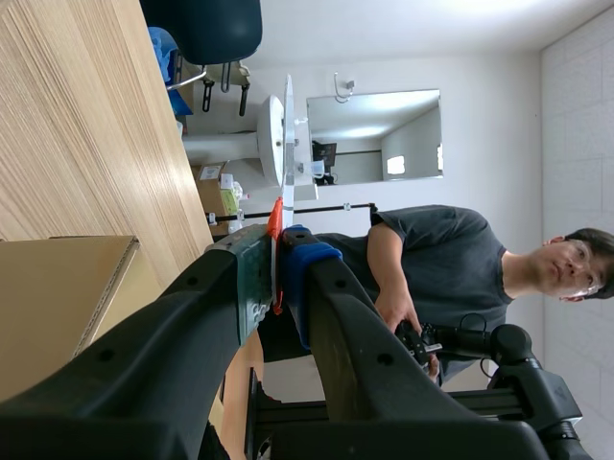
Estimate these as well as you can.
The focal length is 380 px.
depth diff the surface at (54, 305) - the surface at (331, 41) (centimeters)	-195
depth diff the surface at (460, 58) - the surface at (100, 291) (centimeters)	214
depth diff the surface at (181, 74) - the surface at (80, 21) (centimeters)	149
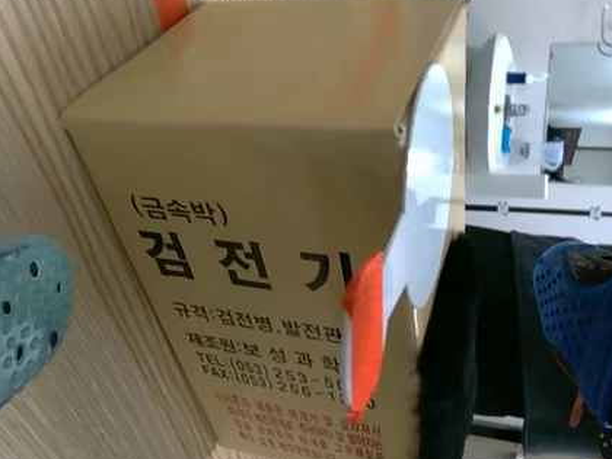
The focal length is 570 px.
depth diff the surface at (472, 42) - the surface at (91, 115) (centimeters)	218
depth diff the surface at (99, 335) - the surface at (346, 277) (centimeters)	3
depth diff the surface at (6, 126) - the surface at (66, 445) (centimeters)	-3
